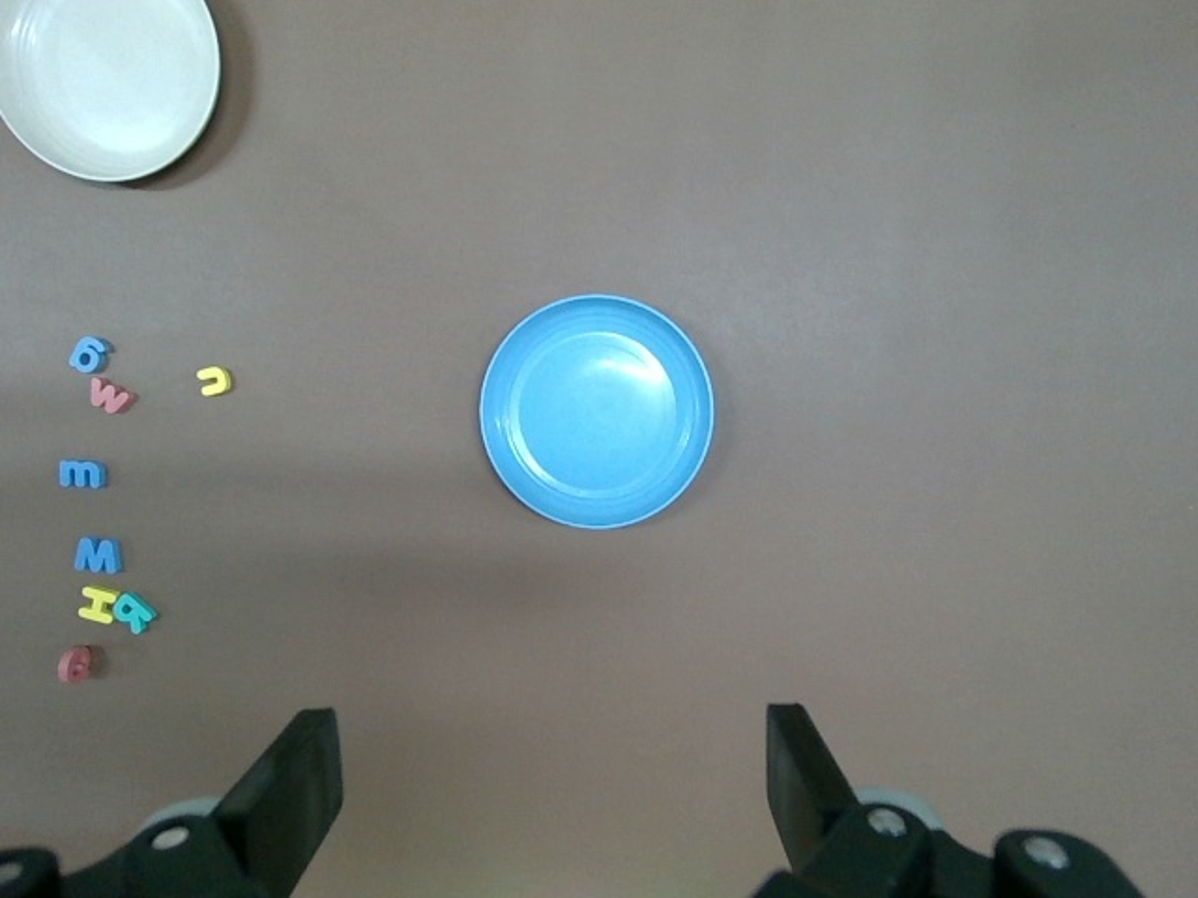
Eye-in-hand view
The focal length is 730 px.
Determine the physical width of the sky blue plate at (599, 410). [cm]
19.9 cm.
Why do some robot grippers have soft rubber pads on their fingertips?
The rubber adds friction and gives a little, so the gripper can hold things securely without damaging them.
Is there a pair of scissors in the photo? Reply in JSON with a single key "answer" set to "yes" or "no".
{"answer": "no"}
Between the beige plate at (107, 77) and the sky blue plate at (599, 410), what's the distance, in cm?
51.0 cm.
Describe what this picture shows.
A robot gripper's two dark fingers reach in over a plain brownish-grey surface with a blue plate, part of a white dish and several small colourful letter-shaped pieces.
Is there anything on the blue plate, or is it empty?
The blue plate is empty.
